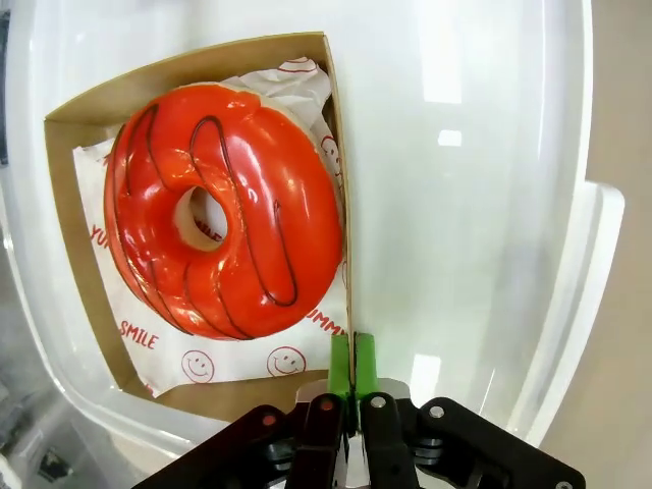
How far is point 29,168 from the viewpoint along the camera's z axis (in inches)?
6.69

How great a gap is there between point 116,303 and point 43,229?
0.091 m

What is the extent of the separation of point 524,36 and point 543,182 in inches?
2.01

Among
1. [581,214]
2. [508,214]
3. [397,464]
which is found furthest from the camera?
[508,214]

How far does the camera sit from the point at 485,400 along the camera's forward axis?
144 mm

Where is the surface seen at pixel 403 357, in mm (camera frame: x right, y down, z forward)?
(33, 45, 148)

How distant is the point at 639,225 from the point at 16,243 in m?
0.326

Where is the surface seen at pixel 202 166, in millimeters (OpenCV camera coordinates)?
(-37, -25, 104)

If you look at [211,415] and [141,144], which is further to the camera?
[211,415]

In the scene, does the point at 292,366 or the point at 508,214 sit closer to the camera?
the point at 508,214

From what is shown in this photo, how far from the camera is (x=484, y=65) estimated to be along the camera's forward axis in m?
0.105

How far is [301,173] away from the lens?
102 millimetres

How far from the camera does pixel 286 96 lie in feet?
0.370

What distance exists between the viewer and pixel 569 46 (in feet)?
0.288

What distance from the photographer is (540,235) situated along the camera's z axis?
115 millimetres

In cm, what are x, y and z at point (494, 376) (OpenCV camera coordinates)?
(7.1, 5.3, 13.9)

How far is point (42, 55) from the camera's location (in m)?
0.146

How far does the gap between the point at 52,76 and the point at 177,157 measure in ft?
0.442

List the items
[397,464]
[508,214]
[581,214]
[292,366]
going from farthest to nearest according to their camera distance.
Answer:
[292,366]
[508,214]
[581,214]
[397,464]

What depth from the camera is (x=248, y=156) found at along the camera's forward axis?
101 millimetres

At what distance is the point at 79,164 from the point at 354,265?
128mm

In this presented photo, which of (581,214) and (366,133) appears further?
(366,133)

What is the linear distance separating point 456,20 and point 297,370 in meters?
0.148
